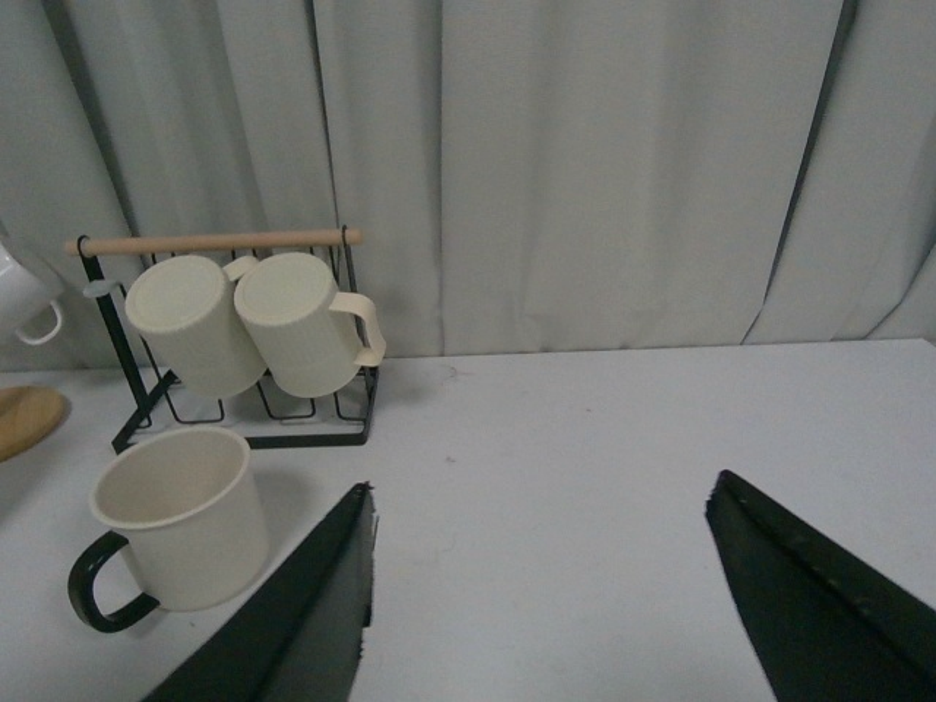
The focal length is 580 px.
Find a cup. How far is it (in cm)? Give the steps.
Pixel: (177, 497)
Edge pixels: (138, 445), (182, 611)
Span in the image = sqrt((182 - 138)^2 + (611 - 445)^2) = 172 px
Actual span ≈ 11.3 cm
Distance from the camera = focal length * actual span / span in the image = 580 * 11.3 / 172 = 38.1 cm
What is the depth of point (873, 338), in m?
0.670
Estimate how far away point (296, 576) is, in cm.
7.5
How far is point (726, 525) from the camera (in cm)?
9.3
